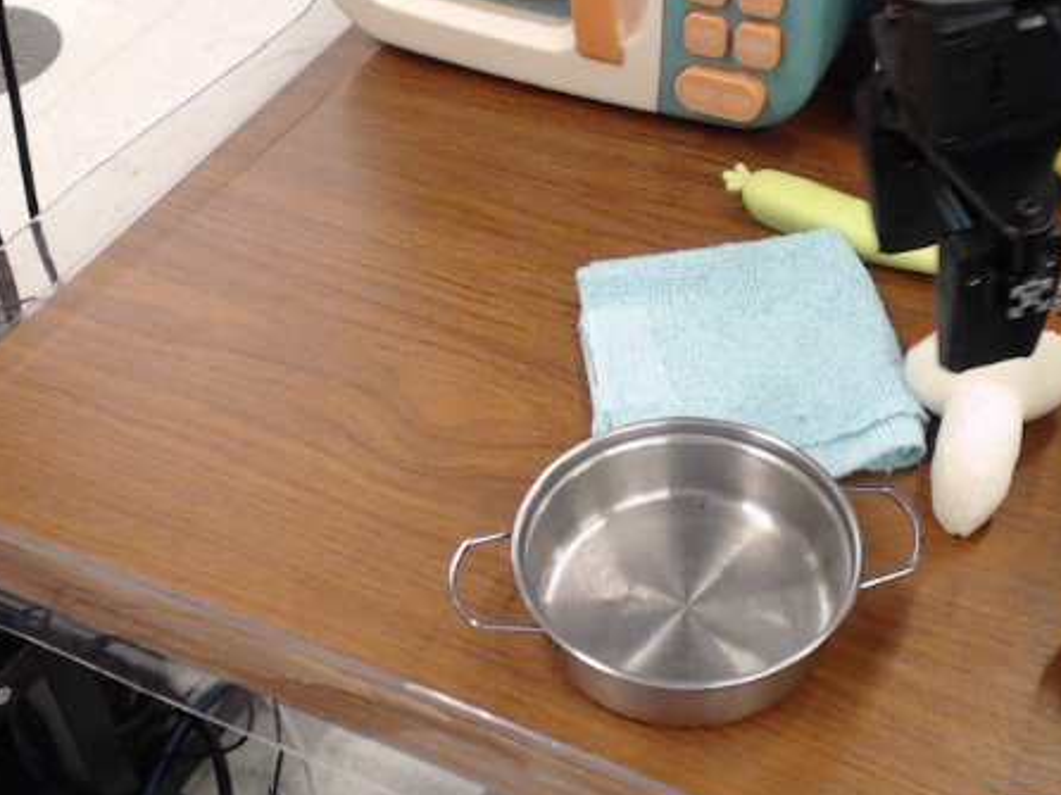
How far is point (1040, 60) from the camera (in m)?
0.346
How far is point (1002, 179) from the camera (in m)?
0.345
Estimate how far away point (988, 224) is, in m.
0.351
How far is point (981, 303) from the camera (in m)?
0.361
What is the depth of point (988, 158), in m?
0.351
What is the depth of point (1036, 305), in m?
0.352
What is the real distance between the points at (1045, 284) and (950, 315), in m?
0.029
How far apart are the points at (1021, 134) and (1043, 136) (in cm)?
0.5
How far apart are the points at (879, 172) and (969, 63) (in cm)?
7.0
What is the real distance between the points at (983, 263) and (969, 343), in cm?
2.8
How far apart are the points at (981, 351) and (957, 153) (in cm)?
5.8
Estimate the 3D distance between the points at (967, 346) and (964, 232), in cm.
3.2
